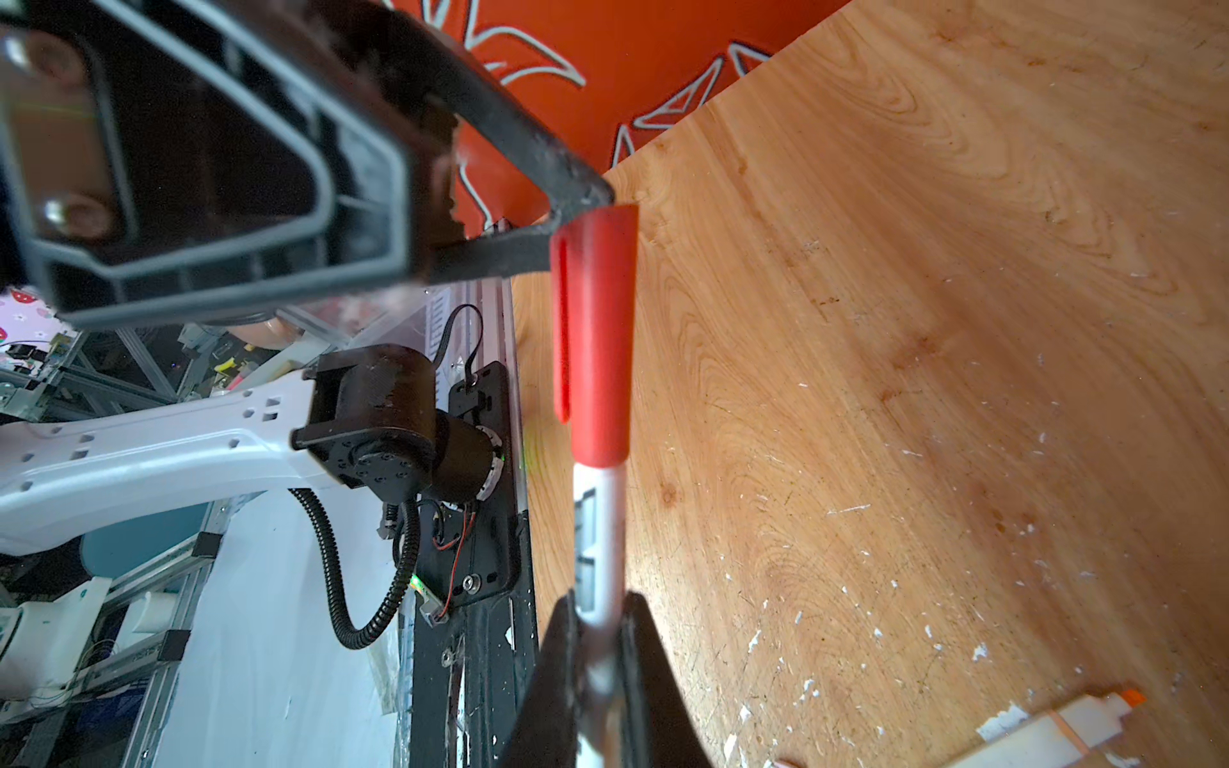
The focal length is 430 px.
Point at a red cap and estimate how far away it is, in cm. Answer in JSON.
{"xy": [595, 244], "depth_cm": 6.7}
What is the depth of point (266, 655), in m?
0.434
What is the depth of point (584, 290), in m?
0.069
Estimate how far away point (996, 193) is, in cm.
26.4
